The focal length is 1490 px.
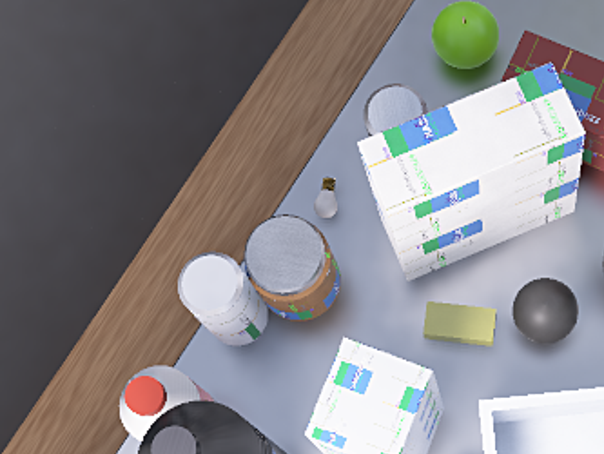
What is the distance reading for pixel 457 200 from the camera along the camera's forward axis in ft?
3.76

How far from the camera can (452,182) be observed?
1110 mm

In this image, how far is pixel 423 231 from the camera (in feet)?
3.90

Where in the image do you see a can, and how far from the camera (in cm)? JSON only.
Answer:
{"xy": [222, 298], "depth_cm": 119.9}

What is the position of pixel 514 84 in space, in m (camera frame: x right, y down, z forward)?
(0.162, -0.109, 1.124)

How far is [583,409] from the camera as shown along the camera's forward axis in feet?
4.07

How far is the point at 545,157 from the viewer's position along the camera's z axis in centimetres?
112.7

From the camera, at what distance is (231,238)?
2046 millimetres

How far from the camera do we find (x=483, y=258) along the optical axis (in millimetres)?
1316

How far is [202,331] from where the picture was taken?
1.33 m
